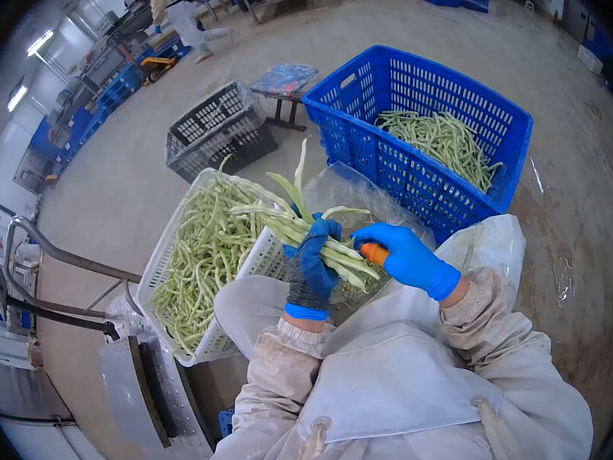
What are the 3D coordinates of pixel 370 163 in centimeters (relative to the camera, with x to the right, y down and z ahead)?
(22.0, -23.2, 77.3)

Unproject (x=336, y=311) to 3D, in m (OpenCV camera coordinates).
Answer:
(0.114, 0.314, 0.873)

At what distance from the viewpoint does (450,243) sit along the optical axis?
463mm

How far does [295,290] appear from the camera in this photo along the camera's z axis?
32.3 centimetres

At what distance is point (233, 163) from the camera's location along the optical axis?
4.044 ft

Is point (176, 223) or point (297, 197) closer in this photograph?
point (297, 197)

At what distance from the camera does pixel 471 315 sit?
231mm

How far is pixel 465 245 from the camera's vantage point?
406 mm

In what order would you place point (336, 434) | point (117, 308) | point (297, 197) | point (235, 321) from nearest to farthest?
1. point (336, 434)
2. point (297, 197)
3. point (235, 321)
4. point (117, 308)

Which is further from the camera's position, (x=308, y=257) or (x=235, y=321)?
(x=235, y=321)

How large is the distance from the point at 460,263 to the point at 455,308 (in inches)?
6.85

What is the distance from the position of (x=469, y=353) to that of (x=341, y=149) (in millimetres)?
756

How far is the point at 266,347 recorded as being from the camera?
1.013 ft

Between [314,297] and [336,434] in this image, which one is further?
[314,297]

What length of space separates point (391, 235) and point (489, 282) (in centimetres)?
15.6

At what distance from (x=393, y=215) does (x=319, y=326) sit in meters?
0.550

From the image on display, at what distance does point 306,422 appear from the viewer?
0.619ft

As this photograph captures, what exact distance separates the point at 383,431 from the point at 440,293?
0.188 metres

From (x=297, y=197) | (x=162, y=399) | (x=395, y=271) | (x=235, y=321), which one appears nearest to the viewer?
(x=395, y=271)

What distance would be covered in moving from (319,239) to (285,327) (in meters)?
0.136

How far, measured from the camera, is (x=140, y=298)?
765 millimetres

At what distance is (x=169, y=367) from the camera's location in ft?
2.510

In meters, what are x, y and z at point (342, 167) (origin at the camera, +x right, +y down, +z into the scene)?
(0.134, -0.238, 0.873)
